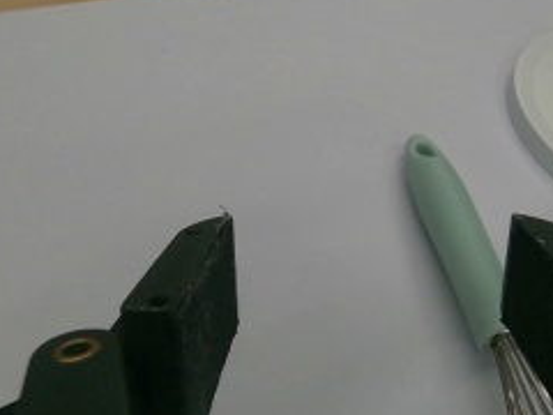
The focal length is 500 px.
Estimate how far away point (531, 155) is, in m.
0.281
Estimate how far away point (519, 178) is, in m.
0.268
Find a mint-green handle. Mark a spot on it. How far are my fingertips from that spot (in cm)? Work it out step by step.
Where the fingertips would meet: at (360, 257), depth ≈ 11.4 cm
Mint-green handle: at (455, 238), depth ≈ 21.2 cm
Forward = object depth − fingertip depth = 21.2 − 11.4 = 9.8 cm
Right of the fingertips ≈ 4.8 cm
Down from the fingertips ≈ -0.1 cm
Total distance = √(forward² + right² + down²) = √(9.8² + 4.8² + (-0.1)²) = 10.9 cm
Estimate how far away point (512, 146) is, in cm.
28.5
